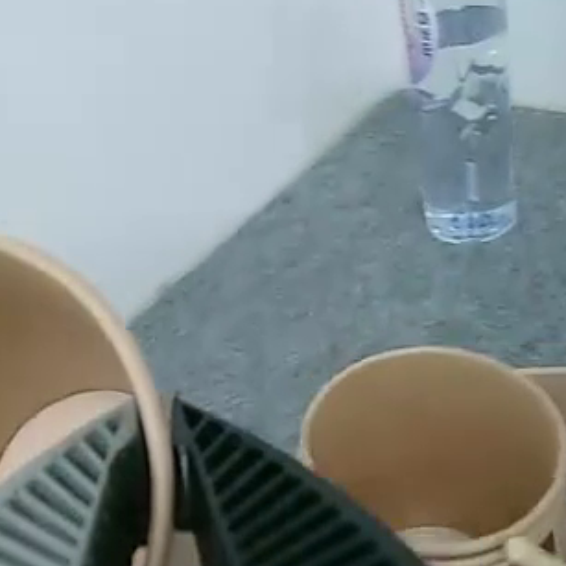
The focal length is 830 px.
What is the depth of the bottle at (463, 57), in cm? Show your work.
Physical size ≈ 5.8 cm
Opposite edges: (407, 60), (505, 55)
Apparent size = sqrt((505 - 407)^2 + (60 - 55)^2) = 98 px
Depth = focal length * physical size / apparent size = 830 * 5.8 / 98 = 49.1 cm
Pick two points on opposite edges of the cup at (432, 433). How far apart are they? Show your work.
Physical size ≈ 7.3 cm
Opposite edges: (350, 366), (551, 530)
Apparent size = sqrt((551 - 350)^2 + (530 - 366)^2) = 259 px
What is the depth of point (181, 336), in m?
0.57
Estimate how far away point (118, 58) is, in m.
0.54
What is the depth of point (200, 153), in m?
0.61
